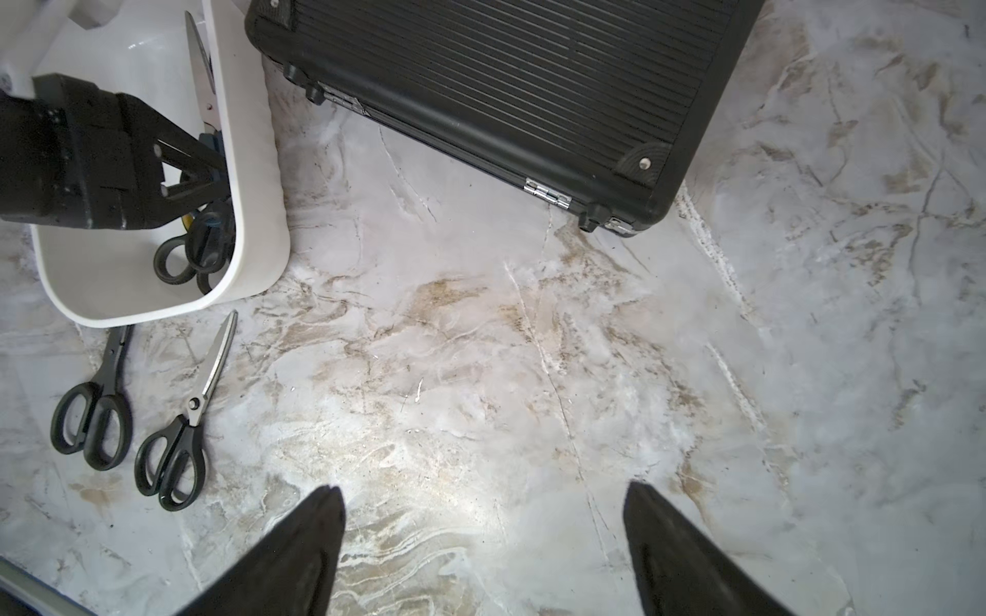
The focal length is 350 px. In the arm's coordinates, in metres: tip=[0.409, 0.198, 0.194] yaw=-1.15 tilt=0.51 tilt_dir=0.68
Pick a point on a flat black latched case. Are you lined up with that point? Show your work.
Flat black latched case: pixel (507, 80)
Spot straight below the gripper: (519, 382)
Error right in the image ≈ -0.005 m
Error up in the image ≈ 0.179 m
Image right, in the arm's axes = (cos(yaw), sin(yaw)) = (cos(-1.15), sin(-1.15)) = (0.408, -0.913)
Image up, in the arm's axes = (-sin(yaw), cos(yaw)) = (0.913, 0.408)
Move = error right × image right + error up × image up = -0.005 × (0.408, -0.913) + 0.179 × (0.913, 0.408) = (0.161, 0.078) m
Goal = tip + move = (0.409, 0.198) + (0.161, 0.078) = (0.570, 0.276) m
Distance to move = √(0.161² + 0.078²) = 0.179 m
Lined up (within 0.02 m)? 0.179 ≥ 0.02, so no
